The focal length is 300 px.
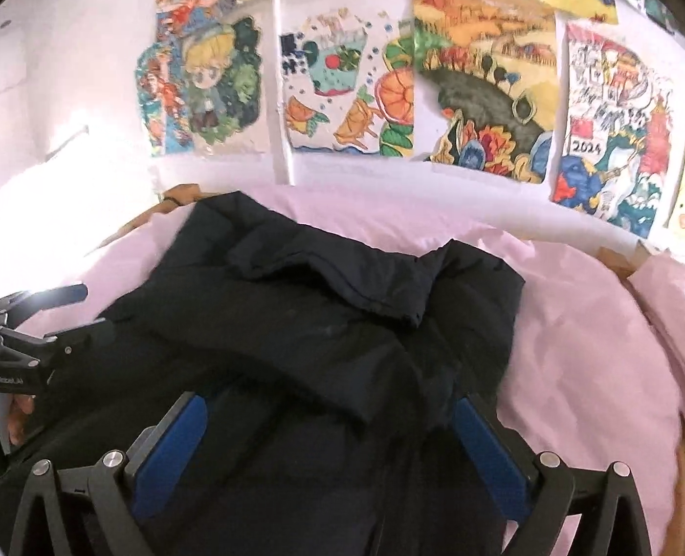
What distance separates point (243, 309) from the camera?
1.013ft

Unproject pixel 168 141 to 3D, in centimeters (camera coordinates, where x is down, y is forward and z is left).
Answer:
(-41.1, 70.2, 49.7)

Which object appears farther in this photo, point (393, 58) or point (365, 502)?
point (393, 58)

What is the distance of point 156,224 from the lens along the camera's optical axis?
500 mm

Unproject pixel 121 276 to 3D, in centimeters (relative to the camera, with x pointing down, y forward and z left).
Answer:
(-1.0, 37.7, 34.3)

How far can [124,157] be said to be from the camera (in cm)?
81.2

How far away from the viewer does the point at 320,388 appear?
0.242 meters

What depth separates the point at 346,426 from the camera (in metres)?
0.242

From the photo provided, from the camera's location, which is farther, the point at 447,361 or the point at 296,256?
the point at 296,256

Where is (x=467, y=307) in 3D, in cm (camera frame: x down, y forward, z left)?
(3.1, 31.7, -14.2)

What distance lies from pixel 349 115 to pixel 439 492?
23.18 inches

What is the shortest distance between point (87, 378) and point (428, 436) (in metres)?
0.382

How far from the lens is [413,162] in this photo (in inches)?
21.05

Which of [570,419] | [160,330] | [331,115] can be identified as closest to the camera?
[570,419]

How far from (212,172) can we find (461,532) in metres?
0.860

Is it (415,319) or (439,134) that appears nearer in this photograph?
(415,319)

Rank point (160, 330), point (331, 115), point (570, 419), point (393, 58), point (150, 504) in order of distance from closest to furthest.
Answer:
point (150, 504) → point (570, 419) → point (160, 330) → point (393, 58) → point (331, 115)

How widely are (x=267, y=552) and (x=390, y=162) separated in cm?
60.3

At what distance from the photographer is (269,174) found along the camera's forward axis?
664mm

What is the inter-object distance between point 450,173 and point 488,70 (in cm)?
21.8

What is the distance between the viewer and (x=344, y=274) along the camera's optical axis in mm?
327

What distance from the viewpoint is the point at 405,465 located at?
21.5 cm

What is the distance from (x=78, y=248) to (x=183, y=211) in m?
1.199
